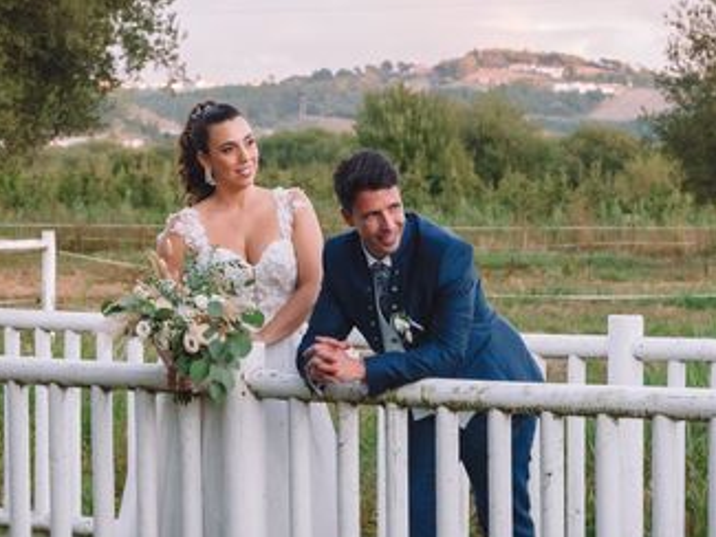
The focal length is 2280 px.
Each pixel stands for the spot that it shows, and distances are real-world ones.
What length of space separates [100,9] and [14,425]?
24288mm

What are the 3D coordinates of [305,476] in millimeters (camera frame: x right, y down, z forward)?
(-143, 561, 6159)

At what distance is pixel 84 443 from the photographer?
13996mm

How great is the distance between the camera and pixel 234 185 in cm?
750

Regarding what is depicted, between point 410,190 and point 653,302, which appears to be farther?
point 410,190

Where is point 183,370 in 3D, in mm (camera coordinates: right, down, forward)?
(-474, 279, 6224)

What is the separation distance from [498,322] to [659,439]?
1.36 m

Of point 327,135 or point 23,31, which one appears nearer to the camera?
point 23,31

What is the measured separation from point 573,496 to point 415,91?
166ft

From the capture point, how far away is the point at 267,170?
46927 mm

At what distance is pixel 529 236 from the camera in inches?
1343

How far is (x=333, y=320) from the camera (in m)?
6.59

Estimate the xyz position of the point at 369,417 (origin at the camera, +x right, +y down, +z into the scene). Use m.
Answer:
(0.06, 0.85, 13.13)

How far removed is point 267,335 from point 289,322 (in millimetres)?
88

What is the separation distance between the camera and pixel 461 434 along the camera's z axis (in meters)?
6.79

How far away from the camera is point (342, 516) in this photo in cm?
615

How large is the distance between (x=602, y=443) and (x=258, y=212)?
88.6 inches

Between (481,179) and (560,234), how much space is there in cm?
2270

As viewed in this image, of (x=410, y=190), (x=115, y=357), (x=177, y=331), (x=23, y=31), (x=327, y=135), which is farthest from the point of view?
(x=327, y=135)

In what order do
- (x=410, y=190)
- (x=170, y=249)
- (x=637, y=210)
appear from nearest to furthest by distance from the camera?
(x=170, y=249)
(x=637, y=210)
(x=410, y=190)

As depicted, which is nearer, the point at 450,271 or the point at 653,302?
the point at 450,271

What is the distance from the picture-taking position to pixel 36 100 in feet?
102

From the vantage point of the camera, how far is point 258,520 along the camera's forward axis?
6.31 metres
